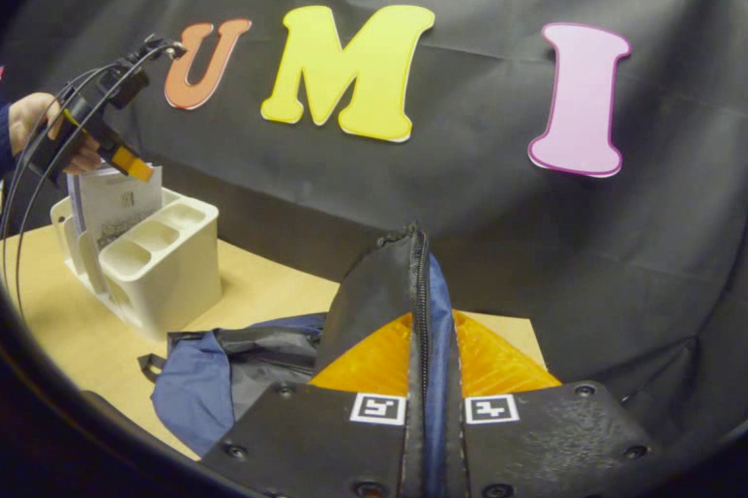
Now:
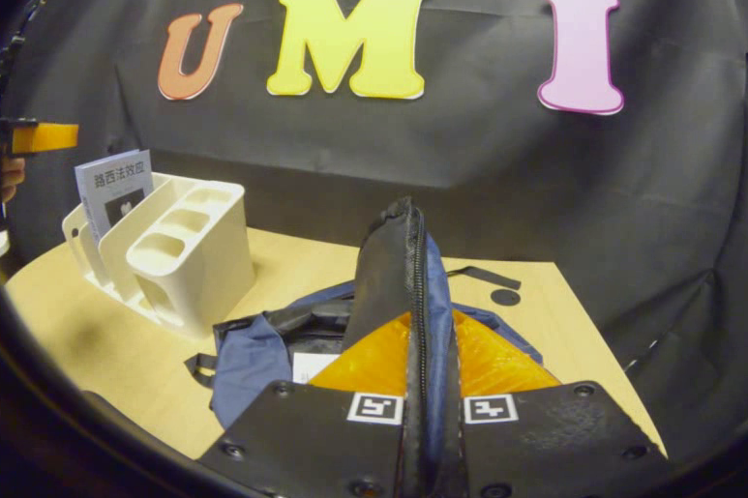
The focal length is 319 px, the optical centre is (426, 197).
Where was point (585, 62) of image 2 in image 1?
[585, 117]
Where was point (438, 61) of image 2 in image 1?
[430, 104]
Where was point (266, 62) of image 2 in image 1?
[264, 84]
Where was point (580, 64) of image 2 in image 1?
[578, 119]
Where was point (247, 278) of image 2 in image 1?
[213, 295]
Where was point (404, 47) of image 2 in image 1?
[396, 86]
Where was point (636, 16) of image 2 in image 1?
[647, 66]
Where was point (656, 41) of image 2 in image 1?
[668, 93]
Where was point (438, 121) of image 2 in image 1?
[423, 168]
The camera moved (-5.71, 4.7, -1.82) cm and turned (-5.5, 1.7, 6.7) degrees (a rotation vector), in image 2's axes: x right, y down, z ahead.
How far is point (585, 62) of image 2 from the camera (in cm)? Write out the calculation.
Same point in image 1: (585, 117)
Lens distortion: too large to triangulate
Estimated depth ≈ 47.0 cm
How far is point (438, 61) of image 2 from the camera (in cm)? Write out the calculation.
Same point in image 1: (430, 104)
Lens distortion: too large to triangulate
Estimated depth ≈ 53.8 cm
